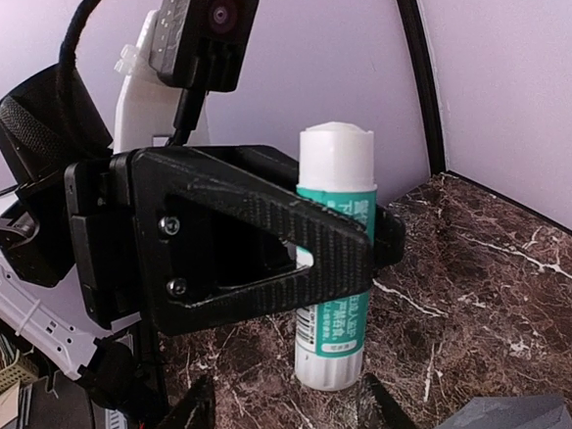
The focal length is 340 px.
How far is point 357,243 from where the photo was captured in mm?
80

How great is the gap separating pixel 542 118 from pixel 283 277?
575mm

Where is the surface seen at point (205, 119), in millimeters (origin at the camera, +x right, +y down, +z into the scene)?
(-37, -43, 146)

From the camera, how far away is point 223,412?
0.410 meters

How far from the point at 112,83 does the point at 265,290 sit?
1.603ft

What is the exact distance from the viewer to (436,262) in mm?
511

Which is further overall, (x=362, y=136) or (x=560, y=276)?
(x=560, y=276)

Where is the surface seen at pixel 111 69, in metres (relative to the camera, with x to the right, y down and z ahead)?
(-0.266, -0.223, 0.433)

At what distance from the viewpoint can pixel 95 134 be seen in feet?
0.527

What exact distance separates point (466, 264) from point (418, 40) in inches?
17.78

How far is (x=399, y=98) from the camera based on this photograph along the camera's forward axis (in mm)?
654

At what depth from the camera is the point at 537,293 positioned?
0.385 metres

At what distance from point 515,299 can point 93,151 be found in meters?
0.518

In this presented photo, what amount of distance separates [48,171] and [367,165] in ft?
0.536

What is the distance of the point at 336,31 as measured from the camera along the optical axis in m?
0.548

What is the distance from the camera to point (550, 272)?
39.8 centimetres

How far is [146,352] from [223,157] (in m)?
0.540

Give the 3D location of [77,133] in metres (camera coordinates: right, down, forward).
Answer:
(-0.111, -0.043, 0.152)

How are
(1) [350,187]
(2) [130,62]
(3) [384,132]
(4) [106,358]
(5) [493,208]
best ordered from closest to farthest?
(1) [350,187], (2) [130,62], (4) [106,358], (5) [493,208], (3) [384,132]

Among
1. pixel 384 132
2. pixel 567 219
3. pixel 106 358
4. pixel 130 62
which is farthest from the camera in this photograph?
pixel 384 132

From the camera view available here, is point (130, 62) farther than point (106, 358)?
No

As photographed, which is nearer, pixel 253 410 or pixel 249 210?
pixel 249 210

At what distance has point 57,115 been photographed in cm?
14.3
